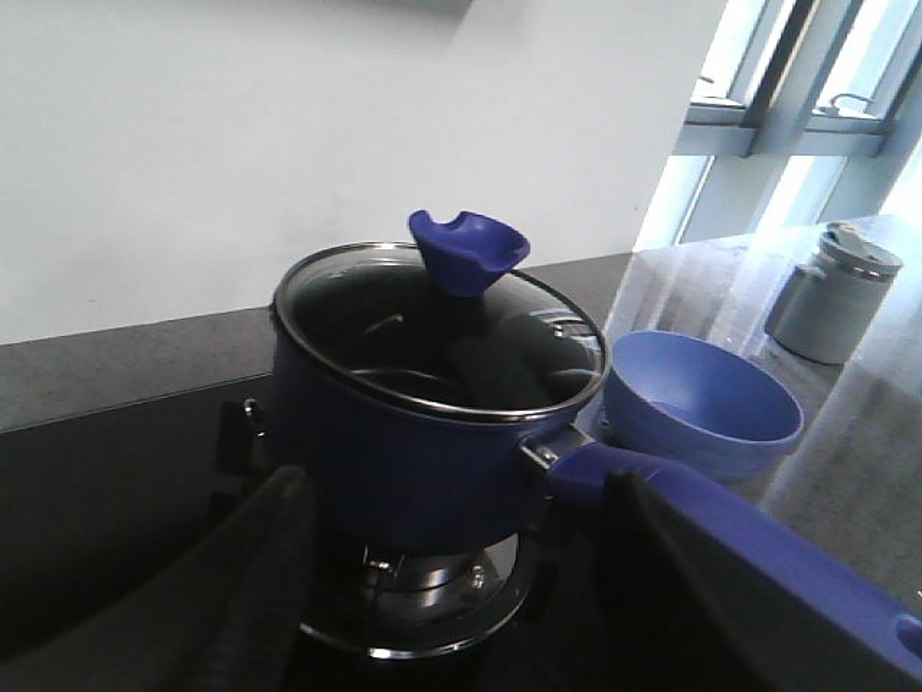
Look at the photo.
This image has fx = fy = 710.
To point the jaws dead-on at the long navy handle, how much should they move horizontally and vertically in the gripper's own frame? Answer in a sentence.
Relative to where the gripper currently aims, the long navy handle lies 3.6 inches to the right and 2.8 inches down.

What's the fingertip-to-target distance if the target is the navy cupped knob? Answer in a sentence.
The navy cupped knob is located 9.4 inches from the end effector's fingertips.

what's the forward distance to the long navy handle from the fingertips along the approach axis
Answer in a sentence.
Along the gripper's pointing direction, the long navy handle lies ahead of the fingertips by 3.4 inches.

